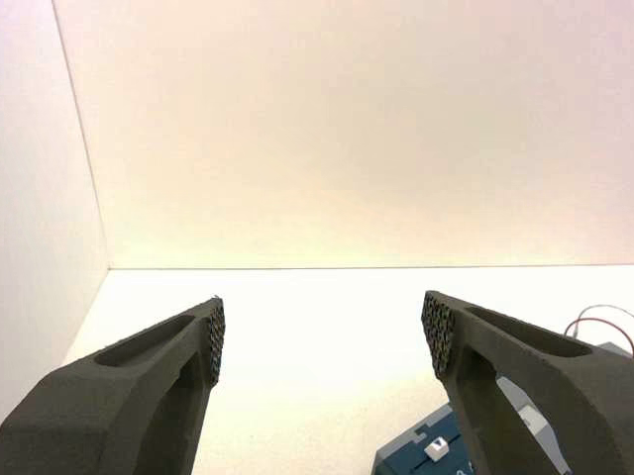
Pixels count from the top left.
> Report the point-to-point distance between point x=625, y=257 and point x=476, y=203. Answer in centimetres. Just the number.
34.8
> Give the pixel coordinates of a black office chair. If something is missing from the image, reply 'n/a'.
n/a
